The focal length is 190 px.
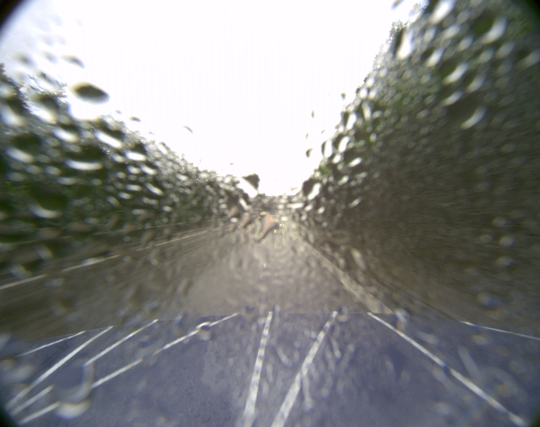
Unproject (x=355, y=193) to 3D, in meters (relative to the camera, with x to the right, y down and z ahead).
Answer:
(3.78, -0.89, 8.53)

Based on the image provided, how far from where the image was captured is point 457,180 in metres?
3.73

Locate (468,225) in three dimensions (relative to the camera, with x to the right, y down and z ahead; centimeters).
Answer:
(339, 20, 326)

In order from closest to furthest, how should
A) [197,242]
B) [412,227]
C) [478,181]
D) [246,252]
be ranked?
[478,181], [412,227], [246,252], [197,242]

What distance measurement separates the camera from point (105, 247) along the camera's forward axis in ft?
29.9

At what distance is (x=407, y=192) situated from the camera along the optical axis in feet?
16.7

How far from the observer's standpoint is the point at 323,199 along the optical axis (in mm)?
14366

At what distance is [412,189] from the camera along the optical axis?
16.2 ft

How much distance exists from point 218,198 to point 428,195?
2308 inches

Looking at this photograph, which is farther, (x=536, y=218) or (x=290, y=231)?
(x=290, y=231)

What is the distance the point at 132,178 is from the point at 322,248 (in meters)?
34.6

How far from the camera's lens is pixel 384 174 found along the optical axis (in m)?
6.46

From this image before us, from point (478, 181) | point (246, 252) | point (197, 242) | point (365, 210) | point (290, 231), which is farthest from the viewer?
point (290, 231)

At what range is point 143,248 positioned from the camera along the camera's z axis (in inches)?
400

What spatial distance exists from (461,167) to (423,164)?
1085 millimetres

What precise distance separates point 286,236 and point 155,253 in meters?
7.98

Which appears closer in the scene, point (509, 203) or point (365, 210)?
point (509, 203)

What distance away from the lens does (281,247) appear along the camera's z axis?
914 cm

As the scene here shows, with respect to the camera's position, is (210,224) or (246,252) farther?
(210,224)

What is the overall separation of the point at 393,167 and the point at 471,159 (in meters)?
2.55

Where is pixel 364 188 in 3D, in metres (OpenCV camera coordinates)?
(3.77, -1.00, 7.65)

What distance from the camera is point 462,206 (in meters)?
3.49

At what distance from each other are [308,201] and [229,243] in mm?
13524
